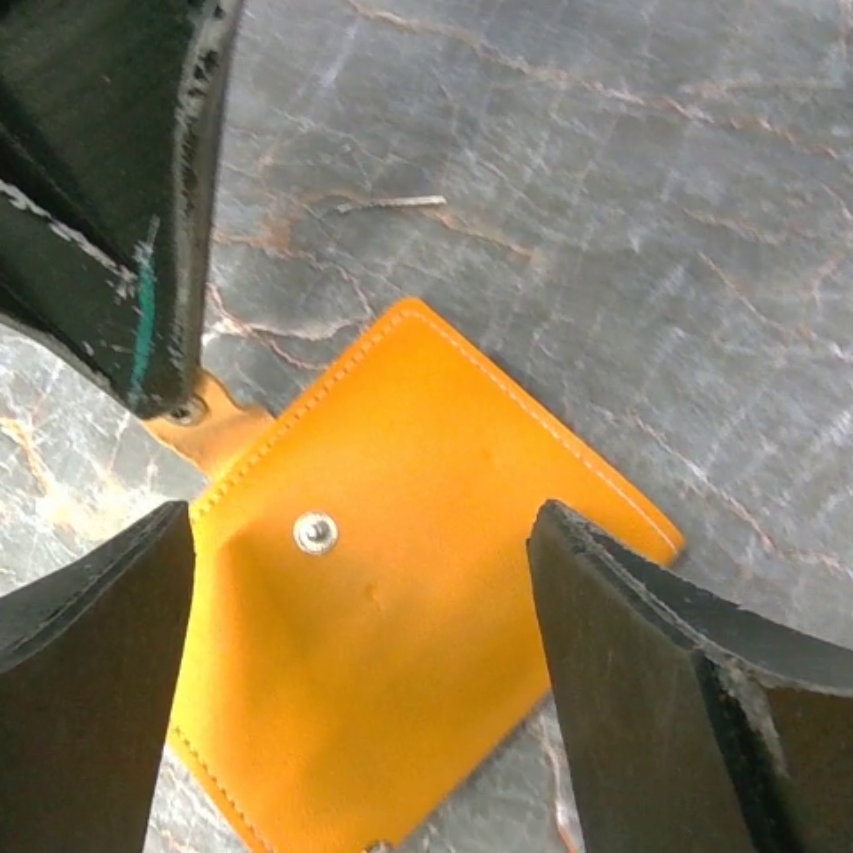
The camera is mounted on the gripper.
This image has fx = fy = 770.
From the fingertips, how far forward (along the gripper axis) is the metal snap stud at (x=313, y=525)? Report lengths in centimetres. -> ~0.7 centimetres
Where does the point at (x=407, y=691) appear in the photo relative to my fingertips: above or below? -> below
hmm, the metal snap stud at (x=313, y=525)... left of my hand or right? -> left
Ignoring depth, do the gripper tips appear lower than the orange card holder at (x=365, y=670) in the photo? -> no
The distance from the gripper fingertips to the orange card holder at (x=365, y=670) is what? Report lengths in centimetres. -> ~3.5 centimetres
